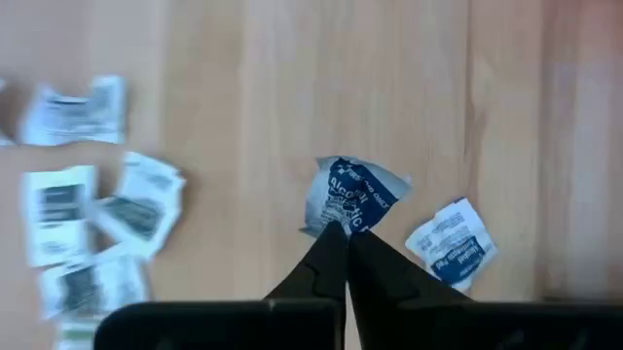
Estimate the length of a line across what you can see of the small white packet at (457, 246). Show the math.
Physical size ≈ 4.3 cm
Edges: (432, 218), (479, 270)
Apparent size = √((479 − 432)² + (270 − 218)²) = 70 px
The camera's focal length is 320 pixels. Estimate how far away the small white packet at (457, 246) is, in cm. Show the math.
Distance = focal length × physical size ÷ apparent size = 320 × 4.3 ÷ 70 = 19.7 cm
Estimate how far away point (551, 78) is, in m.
0.196
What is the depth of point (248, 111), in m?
0.191
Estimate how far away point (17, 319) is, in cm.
18.3
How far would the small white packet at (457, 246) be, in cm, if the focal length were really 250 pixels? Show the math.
Distance = focal length × physical size ÷ apparent size = 250 × 4.3 ÷ 70 = 15.4 cm
